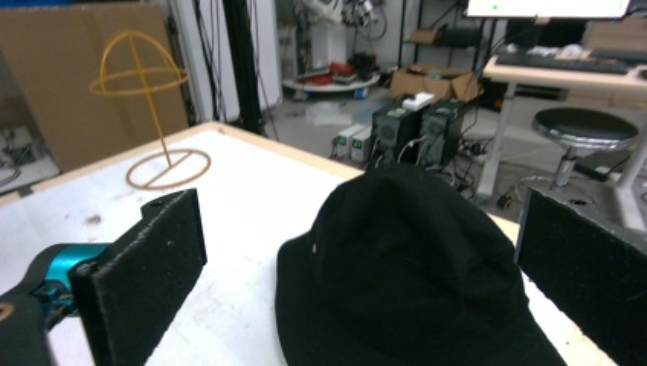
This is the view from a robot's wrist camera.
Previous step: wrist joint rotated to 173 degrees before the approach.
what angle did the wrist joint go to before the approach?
173 degrees
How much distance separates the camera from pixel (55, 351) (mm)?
336 mm
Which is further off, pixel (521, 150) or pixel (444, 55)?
pixel (444, 55)
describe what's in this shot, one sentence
A black hat sits on a white tabletop between dark gripper pads, with a yellow wire stand to the left and a cluttered lab workspace behind.
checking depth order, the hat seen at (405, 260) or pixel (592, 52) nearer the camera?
the hat seen at (405, 260)
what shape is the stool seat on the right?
The stool seat is round.
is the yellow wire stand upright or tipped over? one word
Upright
